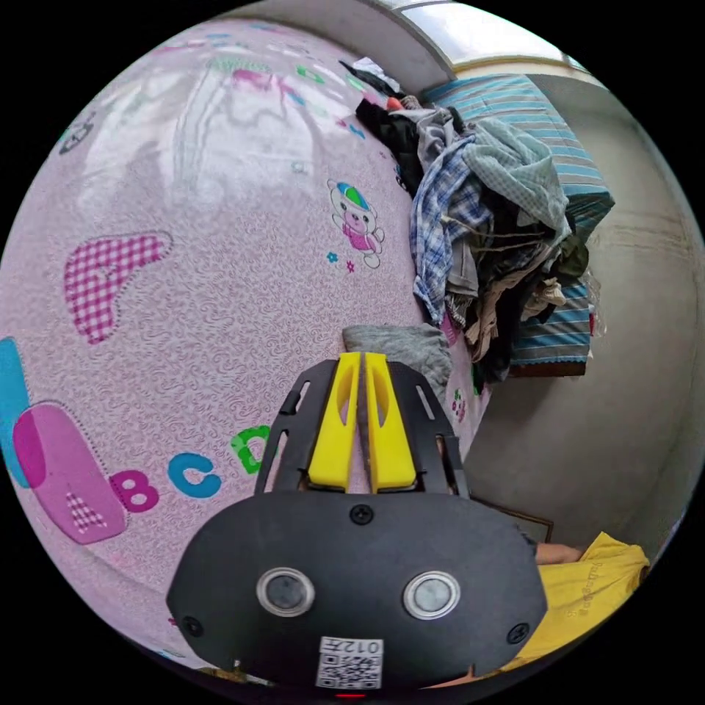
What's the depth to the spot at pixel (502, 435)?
About 172.8 centimeters.

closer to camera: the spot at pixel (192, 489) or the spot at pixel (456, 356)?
The spot at pixel (192, 489).

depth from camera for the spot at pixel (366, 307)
About 32.0 centimeters.

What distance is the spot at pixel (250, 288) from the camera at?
About 19.3 centimeters.

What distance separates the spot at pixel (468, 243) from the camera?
About 48.8 centimeters.

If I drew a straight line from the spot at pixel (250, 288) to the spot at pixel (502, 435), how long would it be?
About 240.9 centimeters.

